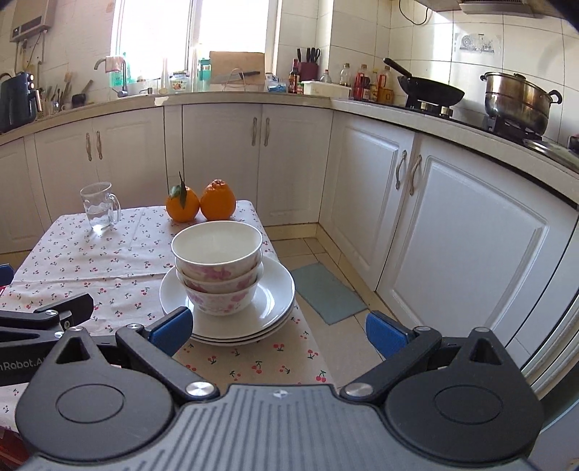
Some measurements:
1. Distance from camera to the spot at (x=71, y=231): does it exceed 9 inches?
yes
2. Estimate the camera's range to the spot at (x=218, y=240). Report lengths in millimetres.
approx. 342 millimetres
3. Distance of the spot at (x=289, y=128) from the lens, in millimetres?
approx. 1253 millimetres
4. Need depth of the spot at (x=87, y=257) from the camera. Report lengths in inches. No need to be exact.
approx. 17 inches
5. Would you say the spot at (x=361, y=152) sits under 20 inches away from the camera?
no
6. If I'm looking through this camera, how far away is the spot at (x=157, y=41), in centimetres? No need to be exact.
approx. 122 centimetres
